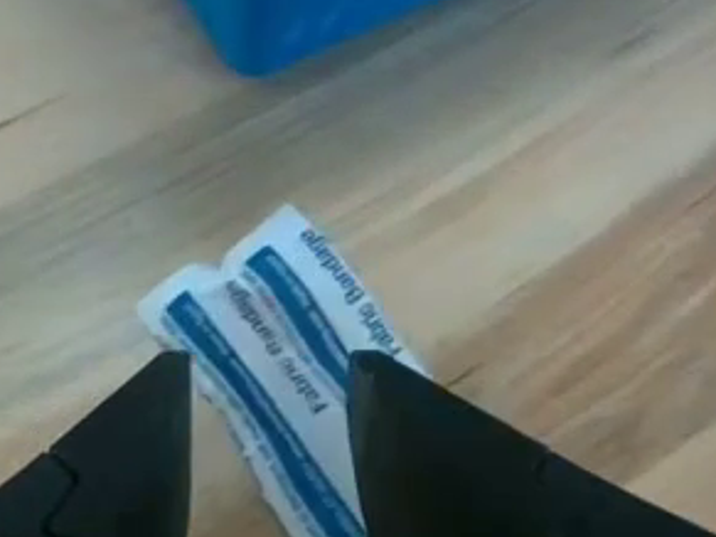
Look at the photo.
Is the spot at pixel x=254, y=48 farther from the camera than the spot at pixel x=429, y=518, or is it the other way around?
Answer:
The spot at pixel x=254, y=48
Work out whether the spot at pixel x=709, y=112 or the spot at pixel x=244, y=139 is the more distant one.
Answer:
The spot at pixel x=709, y=112
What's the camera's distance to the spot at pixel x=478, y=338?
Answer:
Approximately 13.8 cm
